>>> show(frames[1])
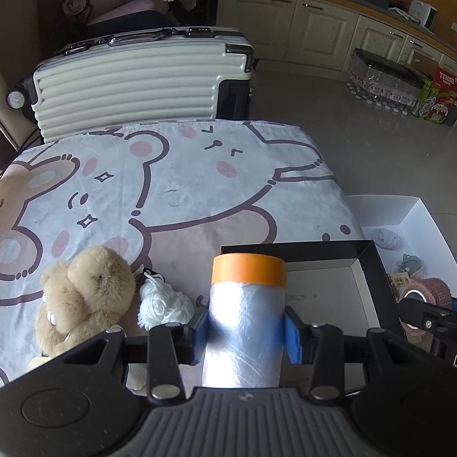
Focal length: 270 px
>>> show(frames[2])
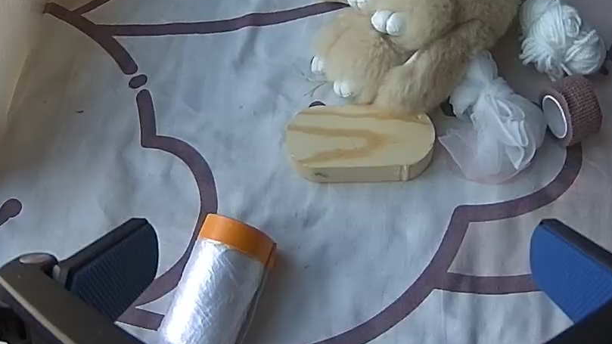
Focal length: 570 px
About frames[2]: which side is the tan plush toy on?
right
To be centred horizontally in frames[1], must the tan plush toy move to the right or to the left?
right
